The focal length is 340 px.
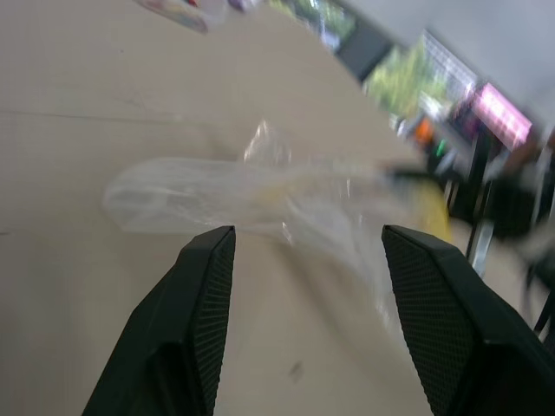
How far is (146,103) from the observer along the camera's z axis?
0.854 feet

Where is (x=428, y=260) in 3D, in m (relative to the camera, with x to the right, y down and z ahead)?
(0.033, 0.010, 0.075)

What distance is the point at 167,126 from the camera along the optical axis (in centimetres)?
25.7

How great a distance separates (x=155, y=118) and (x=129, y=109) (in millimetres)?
19

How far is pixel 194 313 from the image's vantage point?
6.3cm

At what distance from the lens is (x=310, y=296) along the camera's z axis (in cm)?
23.3

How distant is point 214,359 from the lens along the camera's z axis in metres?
0.072

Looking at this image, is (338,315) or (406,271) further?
(338,315)

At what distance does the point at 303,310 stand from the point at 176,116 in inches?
6.95

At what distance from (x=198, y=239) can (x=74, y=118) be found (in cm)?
17.9

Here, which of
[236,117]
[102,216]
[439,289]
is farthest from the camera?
[236,117]

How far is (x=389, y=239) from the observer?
10.0 centimetres

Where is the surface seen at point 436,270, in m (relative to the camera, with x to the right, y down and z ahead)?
(0.033, 0.012, 0.072)

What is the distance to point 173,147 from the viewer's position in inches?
9.61

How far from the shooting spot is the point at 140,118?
24.7cm

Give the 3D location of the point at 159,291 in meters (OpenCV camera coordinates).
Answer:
(-0.023, 0.015, 0.068)

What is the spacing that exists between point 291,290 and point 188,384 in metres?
0.168

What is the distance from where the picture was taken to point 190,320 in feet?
0.203

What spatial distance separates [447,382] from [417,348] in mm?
12

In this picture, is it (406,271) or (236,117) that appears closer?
(406,271)

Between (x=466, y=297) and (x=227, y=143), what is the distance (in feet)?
0.799

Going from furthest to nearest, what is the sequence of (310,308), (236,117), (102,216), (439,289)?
(236,117), (310,308), (102,216), (439,289)
